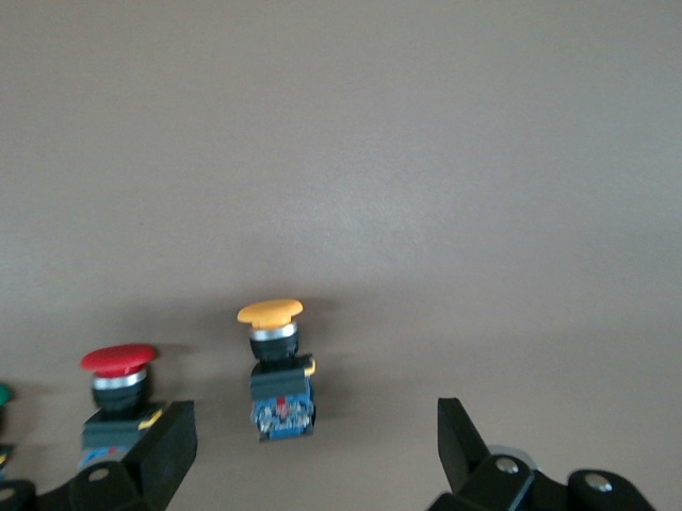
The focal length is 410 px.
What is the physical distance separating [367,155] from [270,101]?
0.235 ft

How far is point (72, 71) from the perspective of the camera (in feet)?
0.851

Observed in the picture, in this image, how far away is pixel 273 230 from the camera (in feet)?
0.874

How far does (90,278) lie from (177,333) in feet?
0.216

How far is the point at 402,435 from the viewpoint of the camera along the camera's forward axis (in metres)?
0.271

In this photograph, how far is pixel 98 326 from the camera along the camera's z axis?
0.860 ft

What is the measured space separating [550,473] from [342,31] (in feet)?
1.068

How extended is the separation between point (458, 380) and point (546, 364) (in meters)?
0.060

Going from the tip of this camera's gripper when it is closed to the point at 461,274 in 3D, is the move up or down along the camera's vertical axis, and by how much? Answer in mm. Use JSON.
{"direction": "up", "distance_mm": 49}

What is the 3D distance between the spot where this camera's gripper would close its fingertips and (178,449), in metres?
0.053

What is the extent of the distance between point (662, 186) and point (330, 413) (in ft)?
0.888

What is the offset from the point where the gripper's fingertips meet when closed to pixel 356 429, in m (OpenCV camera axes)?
(0.019, 0.054, 0.107)

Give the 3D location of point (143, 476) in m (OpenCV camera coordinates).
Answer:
(-0.055, 0.061, 0.113)

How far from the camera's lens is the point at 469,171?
0.890 feet

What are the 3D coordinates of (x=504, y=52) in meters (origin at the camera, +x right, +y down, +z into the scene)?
(0.107, -0.136, 0.271)

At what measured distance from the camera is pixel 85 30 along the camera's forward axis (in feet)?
0.851

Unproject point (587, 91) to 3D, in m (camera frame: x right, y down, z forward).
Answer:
(0.164, -0.112, 0.274)

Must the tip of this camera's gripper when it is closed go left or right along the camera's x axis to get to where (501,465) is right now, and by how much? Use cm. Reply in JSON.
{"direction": "right", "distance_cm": 5.1}

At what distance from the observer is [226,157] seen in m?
0.264

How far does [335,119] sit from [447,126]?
74mm

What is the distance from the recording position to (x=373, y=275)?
27.0 centimetres

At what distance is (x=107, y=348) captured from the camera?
25.9cm
